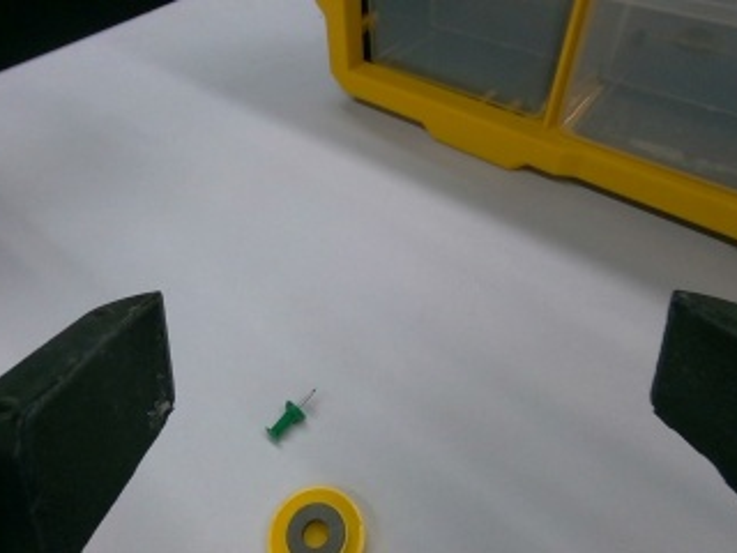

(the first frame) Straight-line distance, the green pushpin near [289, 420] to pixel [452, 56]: 0.201 m.
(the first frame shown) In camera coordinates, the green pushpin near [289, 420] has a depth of 0.177 m.
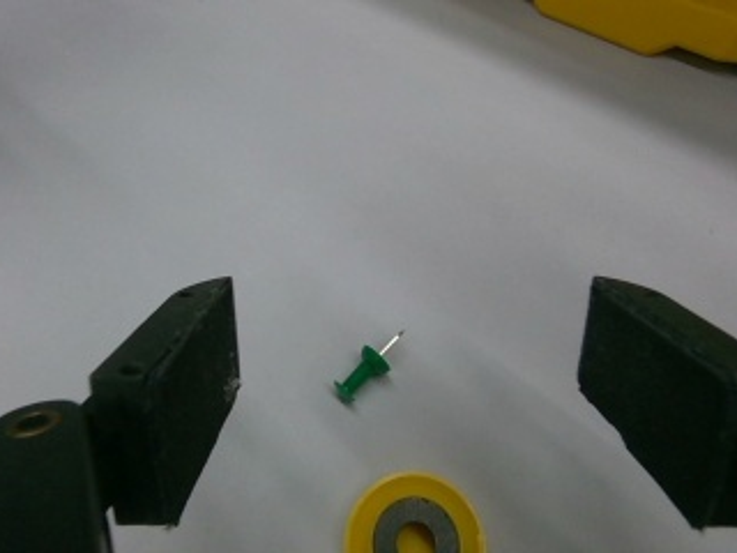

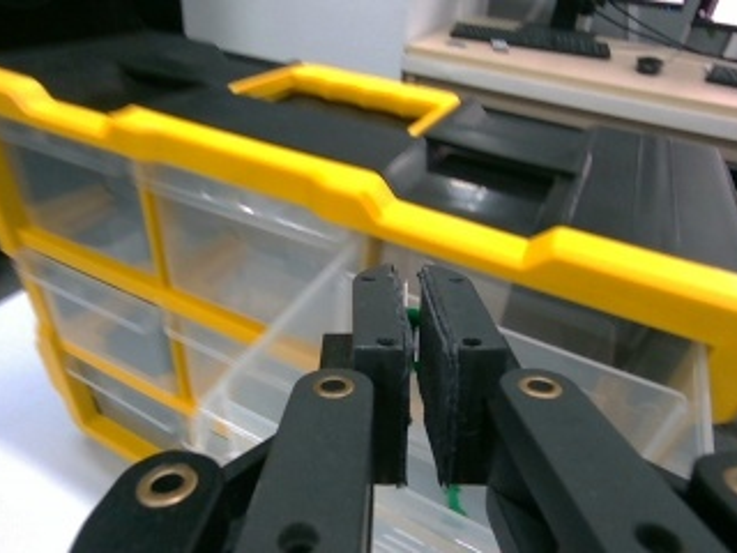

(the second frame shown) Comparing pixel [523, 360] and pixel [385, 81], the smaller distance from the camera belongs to pixel [523, 360].
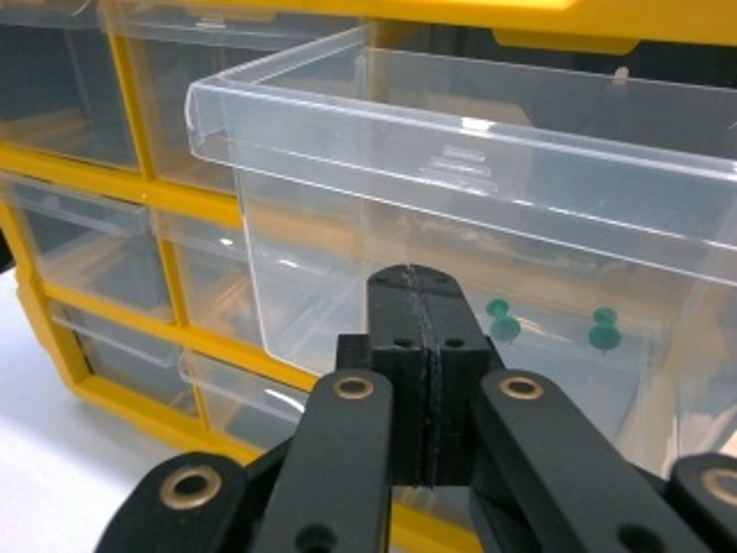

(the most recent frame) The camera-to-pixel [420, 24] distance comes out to 0.160 m.
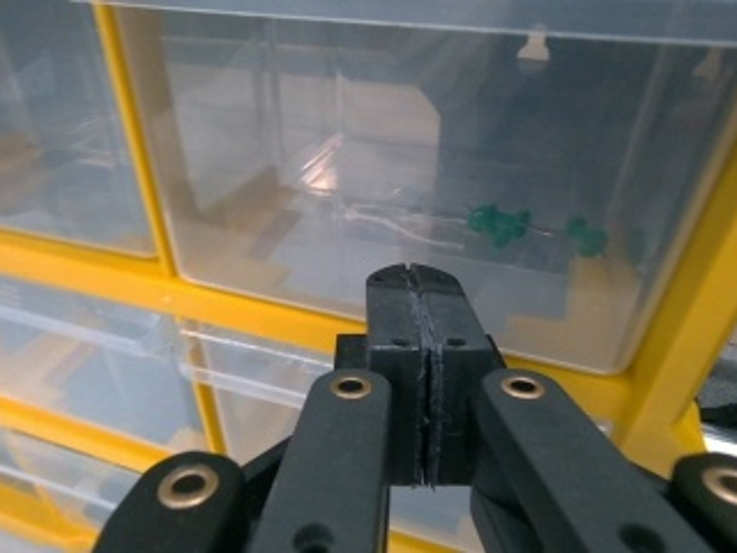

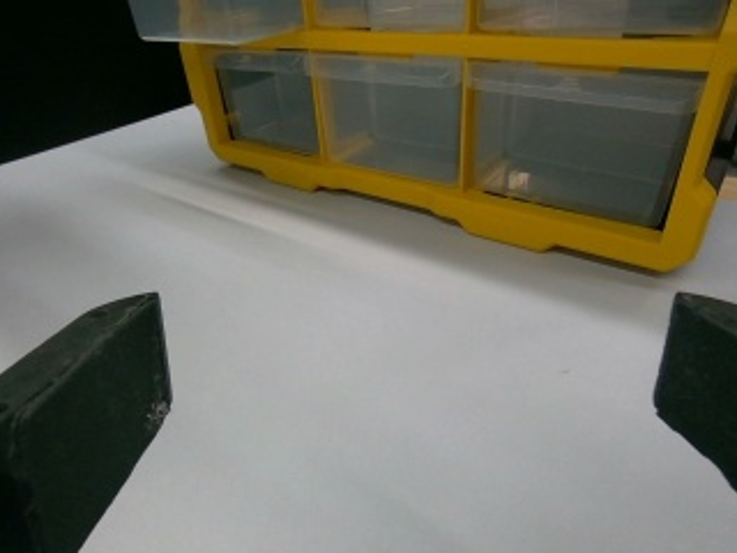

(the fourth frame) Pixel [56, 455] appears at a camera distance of 0.366 m.
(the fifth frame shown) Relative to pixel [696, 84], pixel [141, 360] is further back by 0.082 m.
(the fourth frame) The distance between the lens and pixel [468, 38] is 0.158 m.
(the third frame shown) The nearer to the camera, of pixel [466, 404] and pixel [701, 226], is pixel [466, 404].
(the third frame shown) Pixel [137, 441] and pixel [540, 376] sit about 0.423 m from each other.
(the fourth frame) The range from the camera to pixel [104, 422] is 0.390 m.
